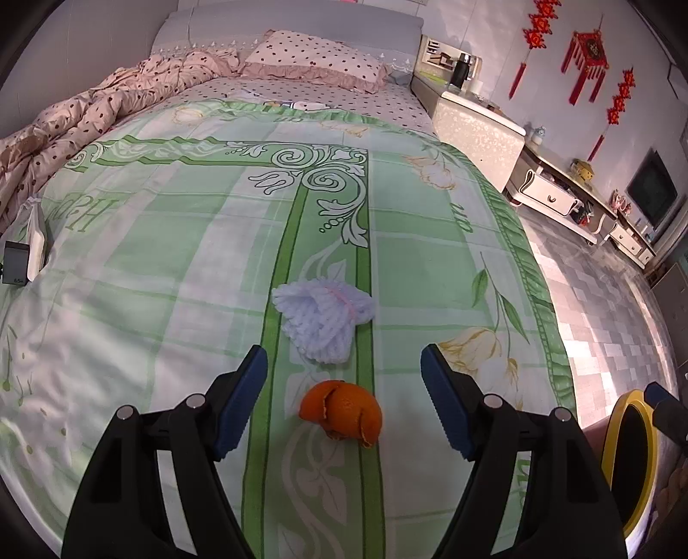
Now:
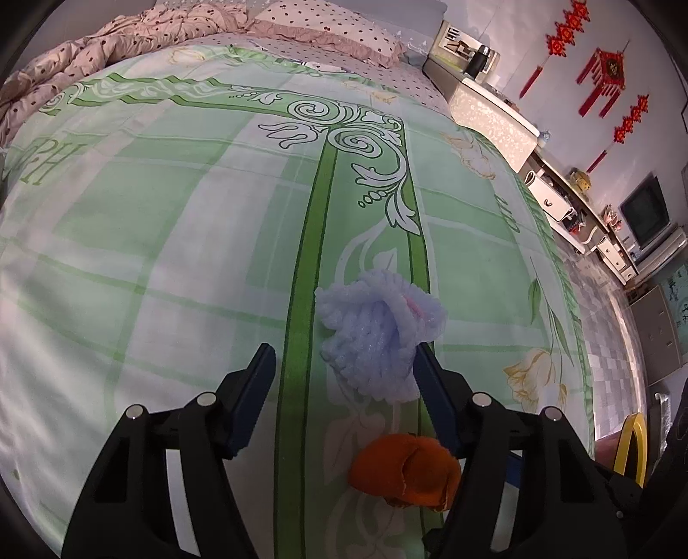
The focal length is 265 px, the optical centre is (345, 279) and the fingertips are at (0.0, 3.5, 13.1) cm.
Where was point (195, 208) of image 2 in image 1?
[206, 246]
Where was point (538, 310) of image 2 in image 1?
[483, 296]
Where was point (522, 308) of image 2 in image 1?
[463, 295]
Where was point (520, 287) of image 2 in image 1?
[463, 278]
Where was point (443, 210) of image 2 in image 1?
[393, 225]
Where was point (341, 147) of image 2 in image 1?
[311, 187]
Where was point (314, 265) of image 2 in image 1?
[284, 276]
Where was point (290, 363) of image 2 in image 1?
[266, 338]
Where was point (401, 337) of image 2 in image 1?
[334, 320]
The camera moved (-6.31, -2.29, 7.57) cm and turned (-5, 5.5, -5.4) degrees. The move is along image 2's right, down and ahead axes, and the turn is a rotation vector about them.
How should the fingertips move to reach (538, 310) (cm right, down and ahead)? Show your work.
In image 1: (483, 296)
Lens distortion: too large to triangulate
Estimated depth ≈ 21.1 cm
Right of the camera ≈ 19.2 cm
Down from the camera ≈ 3.1 cm
Offset = (right, down, depth) - fingertips = (19.2, 3.1, 21.1) - (0.0, 3.5, 13.1) = (19.2, -0.4, 8.0) cm
Is that point where the fingertips would close? no
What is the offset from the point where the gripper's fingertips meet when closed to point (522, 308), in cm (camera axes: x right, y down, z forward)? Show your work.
In image 1: (463, 295)
Lens distortion: too large to triangulate
Estimated depth ≈ 20.6 cm
Right of the camera ≈ 16.6 cm
Down from the camera ≈ 2.8 cm
Offset = (right, down, depth) - fingertips = (16.6, 2.8, 20.6) - (0.0, 3.5, 13.1) = (16.6, -0.7, 7.5) cm
Is that point where the fingertips would close? no
